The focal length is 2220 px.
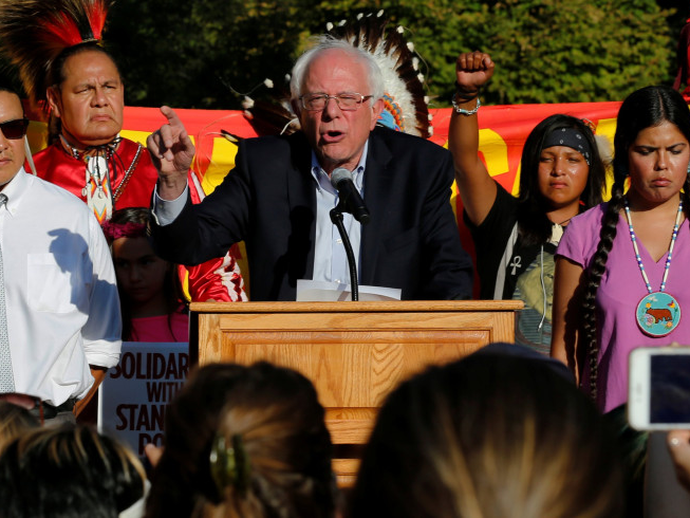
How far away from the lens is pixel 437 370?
9.87 ft

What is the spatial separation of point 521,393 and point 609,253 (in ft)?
16.3

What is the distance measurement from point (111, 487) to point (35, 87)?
758cm

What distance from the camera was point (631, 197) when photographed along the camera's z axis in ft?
26.3

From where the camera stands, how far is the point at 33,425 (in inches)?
190

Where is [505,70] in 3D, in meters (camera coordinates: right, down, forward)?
(1.76, -2.07, 24.37)

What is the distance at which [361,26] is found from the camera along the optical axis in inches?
500

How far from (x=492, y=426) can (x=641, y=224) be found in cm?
514

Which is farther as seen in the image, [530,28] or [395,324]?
[530,28]

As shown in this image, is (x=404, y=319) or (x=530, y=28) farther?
(x=530, y=28)

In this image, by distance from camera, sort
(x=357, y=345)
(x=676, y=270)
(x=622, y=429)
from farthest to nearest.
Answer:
(x=676, y=270) → (x=357, y=345) → (x=622, y=429)

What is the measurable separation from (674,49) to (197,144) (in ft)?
54.5

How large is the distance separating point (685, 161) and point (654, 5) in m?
20.0

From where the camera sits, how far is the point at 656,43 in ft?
83.9

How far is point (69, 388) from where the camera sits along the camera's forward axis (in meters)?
8.22

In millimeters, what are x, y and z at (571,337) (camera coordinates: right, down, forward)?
(801, 279, 7873)

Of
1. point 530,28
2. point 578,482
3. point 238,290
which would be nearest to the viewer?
point 578,482

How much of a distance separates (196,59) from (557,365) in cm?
2836

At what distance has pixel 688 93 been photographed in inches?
508

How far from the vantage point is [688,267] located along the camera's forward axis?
298 inches

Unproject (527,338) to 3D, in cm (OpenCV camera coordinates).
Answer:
(79, 35, 963)

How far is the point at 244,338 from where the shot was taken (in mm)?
6301

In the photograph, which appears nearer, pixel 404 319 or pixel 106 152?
pixel 404 319
